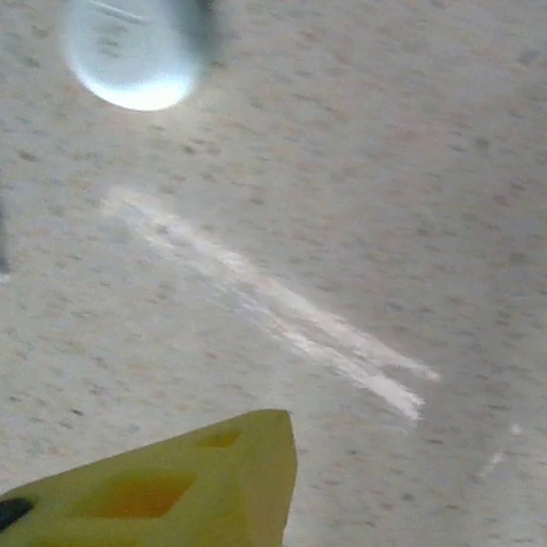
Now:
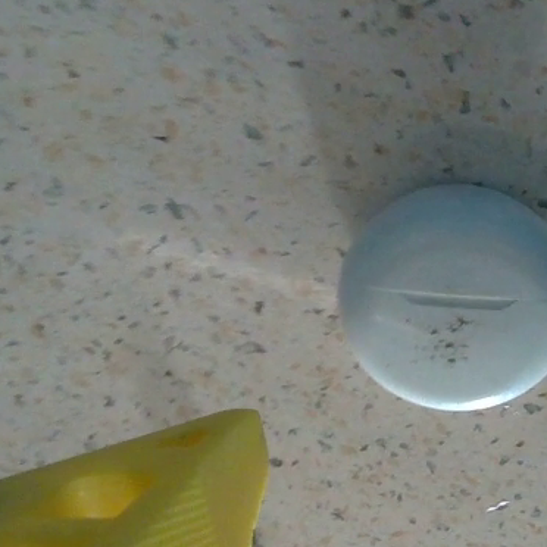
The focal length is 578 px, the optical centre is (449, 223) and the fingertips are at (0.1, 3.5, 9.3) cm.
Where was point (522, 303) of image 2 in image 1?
[156, 25]
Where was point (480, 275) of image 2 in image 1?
[133, 0]
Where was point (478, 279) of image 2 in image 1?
[132, 2]
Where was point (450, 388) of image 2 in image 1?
[103, 73]
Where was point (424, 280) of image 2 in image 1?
out of view
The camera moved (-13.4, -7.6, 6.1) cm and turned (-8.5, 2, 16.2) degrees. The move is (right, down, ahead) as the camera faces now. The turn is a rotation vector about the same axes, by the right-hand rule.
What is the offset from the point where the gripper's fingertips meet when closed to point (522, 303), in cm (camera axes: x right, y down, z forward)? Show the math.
In image 1: (156, 25)
Lens distortion: small
With the camera's turn undone = (156, 25) rotated by (8.5, -2, -16.2) degrees = (54, 22)
Disparity in x = 54 - 522 = -468 px
Pixels from centre = 54 - 449 = -395 px
Depth = (focal length * move right - pixels from centre * move ahead) / disparity = (578 * (-13.4) - (-395) * 6.1) / (-468) = (-7745.2 - (-2409.5)) / (-468) = -5335.7 / (-468) = 11.4 cm
Right of the camera = (x - centre x) * depth / focal length = (522 - 449) * 11.4 / 578 = 1.4 cm
Down from the camera = (y - centre y) * depth / focal length = (303 - 223) * 11.4 / 578 = 1.6 cm
From the fingertips = (right, down, depth) - fingertips = (1.4, 1.6, 11.4) - (0.1, 3.5, 9.3) = (1.3, -1.9, 2.1) cm
If I closed now, would that point be between the fingertips? no
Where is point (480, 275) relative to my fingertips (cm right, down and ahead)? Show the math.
In image 1: (133, 0)
Lens distortion: small
With the camera's turn undone = (133, 0) rotated by (8.5, -2, -16.2) degrees = (19, 1)
Disparity in x = 19 - 480 = -461 px
Pixels from centre = 19 - 449 = -430 px
Depth = (focal length * move right - pixels from centre * move ahead) / disparity = (578 * (-13.4) - (-430) * 6.1) / (-461) = (-7745.2 - (-2623)) / (-461) = -5122.2 / (-461) = 11.1 cm
Right of the camera = (x - centre x) * depth / focal length = (480 - 449) * 11.1 / 578 = 0.6 cm
Down from the camera = (y - centre y) * depth / focal length = (275 - 223) * 11.1 / 578 = 1.0 cm
From the fingertips = (right, down, depth) - fingertips = (0.6, 1.0, 11.1) - (0.1, 3.5, 9.3) = (0.5, -2.5, 1.8) cm
If I closed now, would that point be between the fingertips? no
